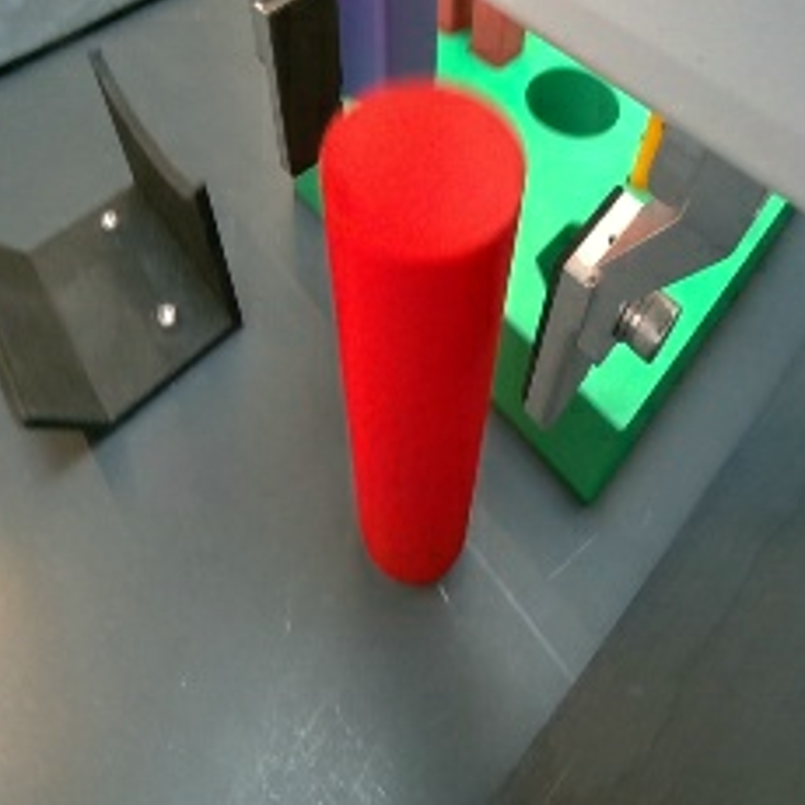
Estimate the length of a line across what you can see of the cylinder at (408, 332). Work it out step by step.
Physical span ≈ 4.2 cm
Endpoints: (341, 332), (498, 332)
Apparent span = 498 - 341 = 157 px
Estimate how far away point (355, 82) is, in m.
0.306
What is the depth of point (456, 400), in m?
0.153
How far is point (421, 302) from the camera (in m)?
0.125
